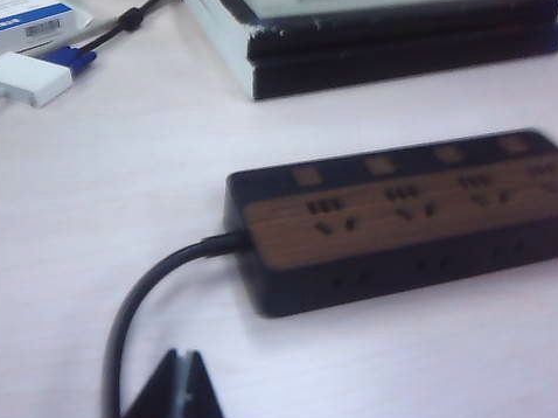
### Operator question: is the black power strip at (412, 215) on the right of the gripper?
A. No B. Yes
B. Yes

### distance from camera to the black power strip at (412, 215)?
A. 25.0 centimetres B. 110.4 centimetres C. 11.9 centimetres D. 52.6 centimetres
A. 25.0 centimetres

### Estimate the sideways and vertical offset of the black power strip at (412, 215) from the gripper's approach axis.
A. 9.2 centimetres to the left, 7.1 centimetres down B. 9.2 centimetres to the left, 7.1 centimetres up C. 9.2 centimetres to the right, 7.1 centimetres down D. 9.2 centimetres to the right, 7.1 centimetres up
C. 9.2 centimetres to the right, 7.1 centimetres down

